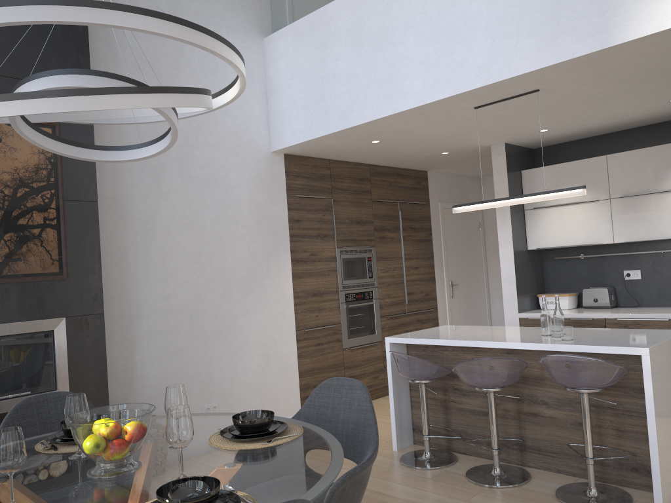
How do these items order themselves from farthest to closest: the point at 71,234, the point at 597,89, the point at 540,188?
the point at 540,188 → the point at 597,89 → the point at 71,234

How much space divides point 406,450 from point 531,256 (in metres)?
2.52

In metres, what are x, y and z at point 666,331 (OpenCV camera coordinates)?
(2.10, 0.50, 3.68)

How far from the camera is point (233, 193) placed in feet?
16.3

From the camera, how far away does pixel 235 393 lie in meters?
4.83

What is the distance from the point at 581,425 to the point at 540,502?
0.58 metres

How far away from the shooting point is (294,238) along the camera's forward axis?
542 centimetres

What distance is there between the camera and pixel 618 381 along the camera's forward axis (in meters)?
3.40

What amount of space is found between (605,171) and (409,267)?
2.28m

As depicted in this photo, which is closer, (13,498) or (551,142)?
(13,498)

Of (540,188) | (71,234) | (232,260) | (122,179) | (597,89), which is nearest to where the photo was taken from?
(71,234)

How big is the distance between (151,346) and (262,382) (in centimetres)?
110

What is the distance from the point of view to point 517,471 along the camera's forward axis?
147 inches

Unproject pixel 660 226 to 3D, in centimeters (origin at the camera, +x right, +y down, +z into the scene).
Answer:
(275, -21, 493)

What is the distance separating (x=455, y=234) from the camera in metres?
7.30

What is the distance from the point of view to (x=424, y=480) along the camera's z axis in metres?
3.71

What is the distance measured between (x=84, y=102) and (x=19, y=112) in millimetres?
178

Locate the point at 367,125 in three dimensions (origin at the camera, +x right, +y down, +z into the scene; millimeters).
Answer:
(255, -991, 4567)

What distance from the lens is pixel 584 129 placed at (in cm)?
527

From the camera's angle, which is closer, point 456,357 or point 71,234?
point 71,234

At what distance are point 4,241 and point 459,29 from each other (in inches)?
123

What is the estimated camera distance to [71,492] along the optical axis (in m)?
1.72

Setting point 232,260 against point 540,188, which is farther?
point 540,188
